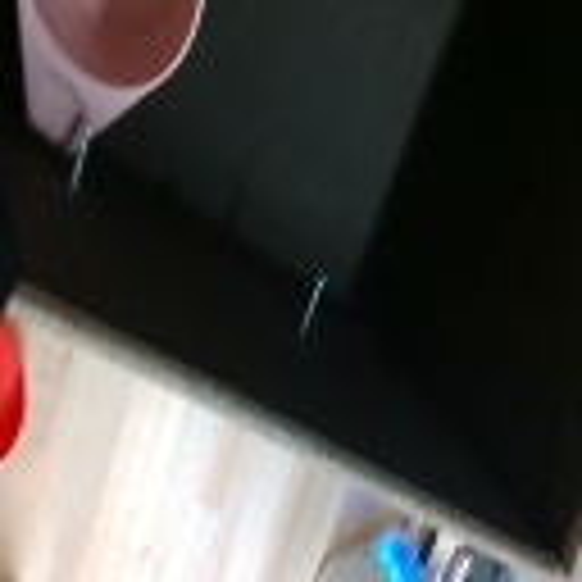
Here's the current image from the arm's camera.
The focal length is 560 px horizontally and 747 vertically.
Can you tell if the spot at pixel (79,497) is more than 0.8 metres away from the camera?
No.
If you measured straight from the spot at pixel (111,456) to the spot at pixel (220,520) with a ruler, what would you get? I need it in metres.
0.142
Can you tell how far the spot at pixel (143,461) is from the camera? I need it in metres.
0.646
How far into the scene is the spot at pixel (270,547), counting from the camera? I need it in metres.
0.704
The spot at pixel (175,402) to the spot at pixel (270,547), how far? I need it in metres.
0.190
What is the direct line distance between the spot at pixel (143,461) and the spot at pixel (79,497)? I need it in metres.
0.074
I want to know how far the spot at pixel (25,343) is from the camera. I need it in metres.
0.593
